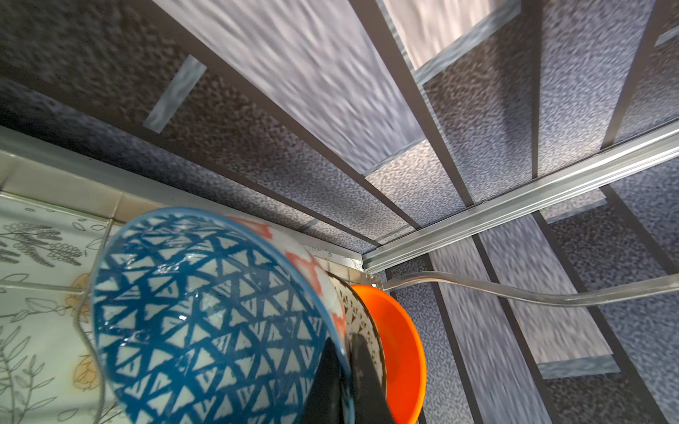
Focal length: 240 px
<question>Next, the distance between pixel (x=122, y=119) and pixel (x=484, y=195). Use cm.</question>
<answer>44.1</answer>
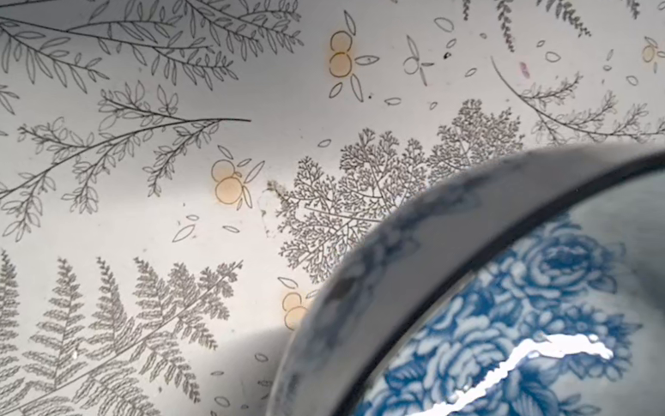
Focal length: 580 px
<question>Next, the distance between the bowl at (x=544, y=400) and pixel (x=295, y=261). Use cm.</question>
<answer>11.4</answer>
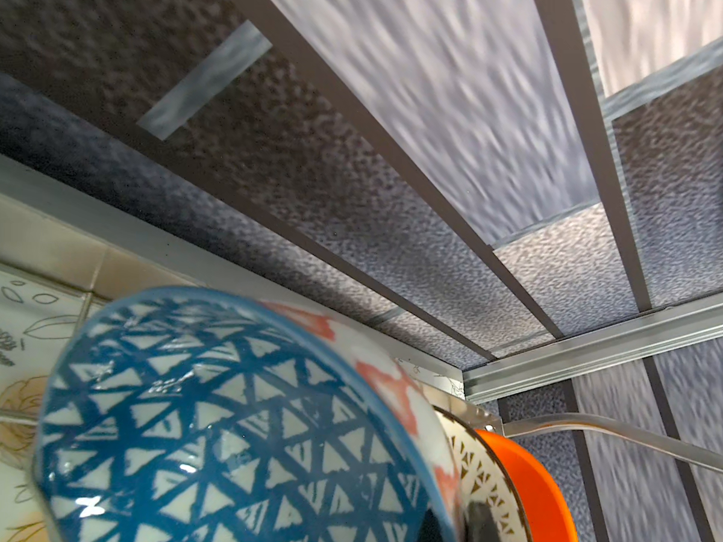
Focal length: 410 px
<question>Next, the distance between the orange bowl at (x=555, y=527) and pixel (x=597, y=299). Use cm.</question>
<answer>23.9</answer>
